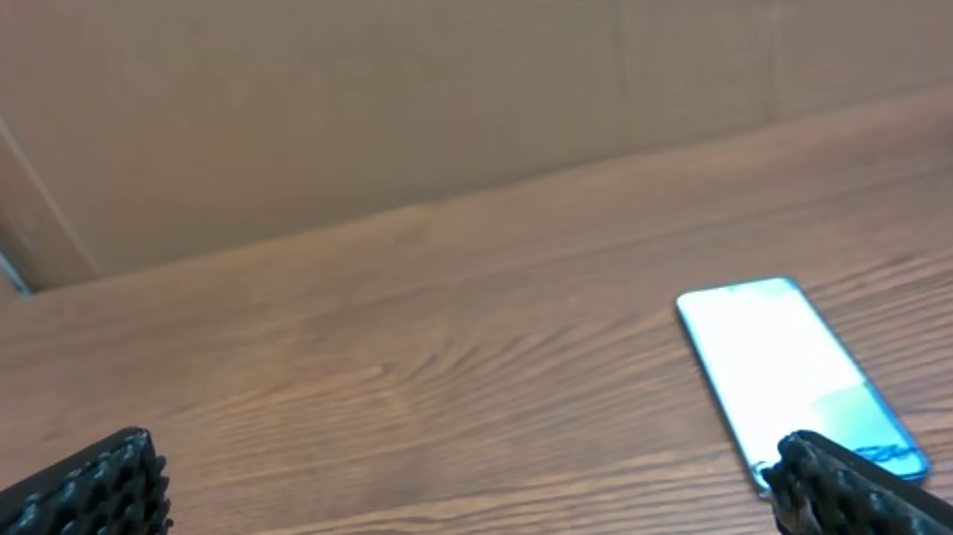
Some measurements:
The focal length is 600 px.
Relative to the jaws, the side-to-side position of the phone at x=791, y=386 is 18.2 centimeters to the right.
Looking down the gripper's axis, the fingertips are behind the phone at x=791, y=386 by 18.7 centimeters.
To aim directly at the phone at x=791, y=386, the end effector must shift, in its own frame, down.
